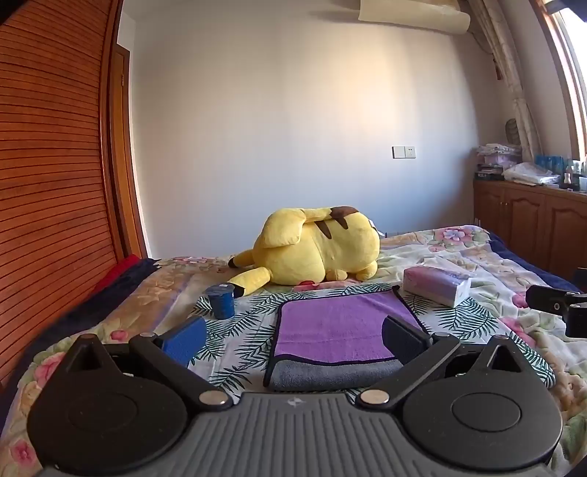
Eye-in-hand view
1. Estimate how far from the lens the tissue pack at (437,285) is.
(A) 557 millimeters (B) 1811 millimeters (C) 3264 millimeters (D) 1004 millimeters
A
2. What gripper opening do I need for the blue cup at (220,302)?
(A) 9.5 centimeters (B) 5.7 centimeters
B
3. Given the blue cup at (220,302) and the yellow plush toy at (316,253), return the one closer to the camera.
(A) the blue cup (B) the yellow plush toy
A
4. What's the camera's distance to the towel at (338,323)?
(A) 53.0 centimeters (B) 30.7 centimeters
A
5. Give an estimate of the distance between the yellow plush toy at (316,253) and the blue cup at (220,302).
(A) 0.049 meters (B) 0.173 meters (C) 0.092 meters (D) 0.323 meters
D
